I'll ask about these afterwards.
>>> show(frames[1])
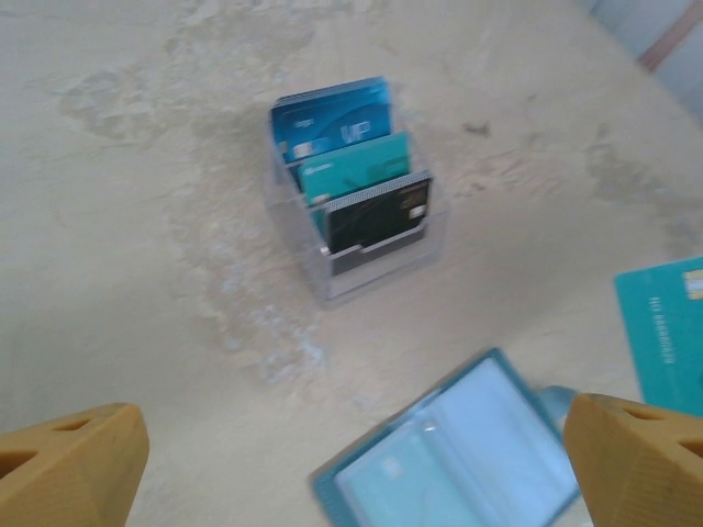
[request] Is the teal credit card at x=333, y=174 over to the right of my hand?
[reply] Nope
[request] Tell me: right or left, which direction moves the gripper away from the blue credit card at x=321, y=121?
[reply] right
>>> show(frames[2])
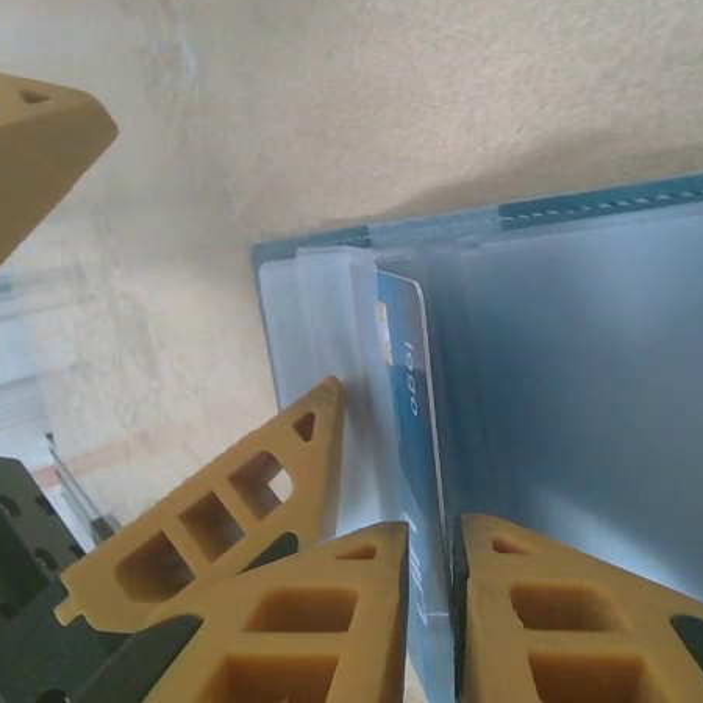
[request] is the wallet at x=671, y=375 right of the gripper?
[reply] Yep
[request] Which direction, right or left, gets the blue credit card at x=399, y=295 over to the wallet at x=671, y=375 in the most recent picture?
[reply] right
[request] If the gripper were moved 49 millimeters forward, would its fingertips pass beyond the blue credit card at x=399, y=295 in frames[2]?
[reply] Yep
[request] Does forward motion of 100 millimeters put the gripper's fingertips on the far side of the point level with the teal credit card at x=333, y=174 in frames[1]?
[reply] Nope
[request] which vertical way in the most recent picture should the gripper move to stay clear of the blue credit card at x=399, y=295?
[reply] down
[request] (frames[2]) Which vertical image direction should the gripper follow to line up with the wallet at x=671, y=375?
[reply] up
